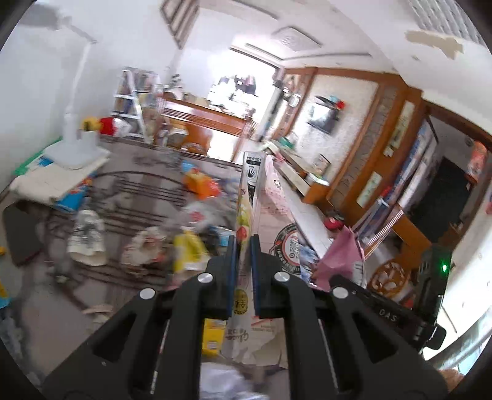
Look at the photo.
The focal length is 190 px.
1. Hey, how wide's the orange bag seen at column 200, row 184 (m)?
0.065
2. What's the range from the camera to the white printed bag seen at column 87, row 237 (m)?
0.219
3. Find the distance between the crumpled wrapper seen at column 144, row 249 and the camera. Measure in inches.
9.3
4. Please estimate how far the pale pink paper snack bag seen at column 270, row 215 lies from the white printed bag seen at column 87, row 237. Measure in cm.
28.6
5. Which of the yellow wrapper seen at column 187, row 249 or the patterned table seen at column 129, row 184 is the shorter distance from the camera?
yellow wrapper
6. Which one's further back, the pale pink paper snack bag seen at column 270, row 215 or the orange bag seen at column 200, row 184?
orange bag
